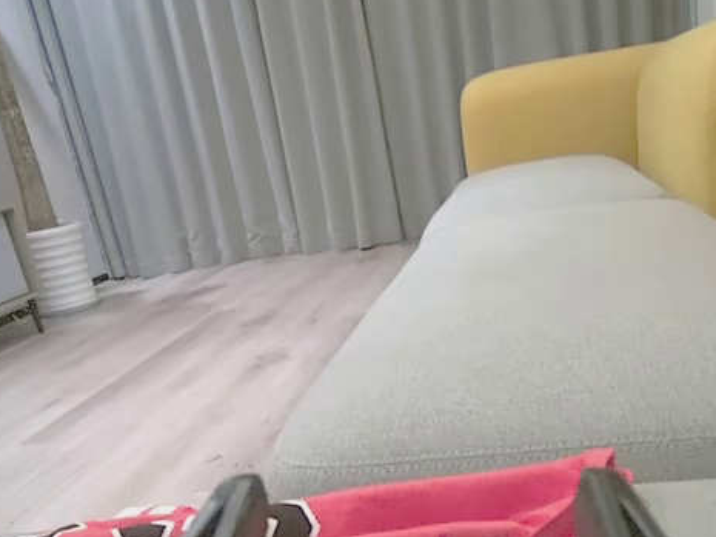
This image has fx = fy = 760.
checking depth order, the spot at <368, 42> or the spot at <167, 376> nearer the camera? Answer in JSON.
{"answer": "spot at <167, 376>"}
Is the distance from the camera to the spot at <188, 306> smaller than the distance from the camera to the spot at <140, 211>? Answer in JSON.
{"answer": true}
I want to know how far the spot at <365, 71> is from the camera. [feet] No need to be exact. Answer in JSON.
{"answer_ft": 12}
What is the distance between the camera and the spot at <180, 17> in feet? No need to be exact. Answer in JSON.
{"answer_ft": 12}
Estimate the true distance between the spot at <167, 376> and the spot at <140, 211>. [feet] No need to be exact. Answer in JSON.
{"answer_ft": 7}
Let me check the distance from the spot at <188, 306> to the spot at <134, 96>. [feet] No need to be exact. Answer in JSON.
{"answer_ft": 4}
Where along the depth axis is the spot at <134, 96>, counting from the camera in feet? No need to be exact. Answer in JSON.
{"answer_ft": 13}
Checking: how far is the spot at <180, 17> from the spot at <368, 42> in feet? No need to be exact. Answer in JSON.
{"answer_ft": 3}
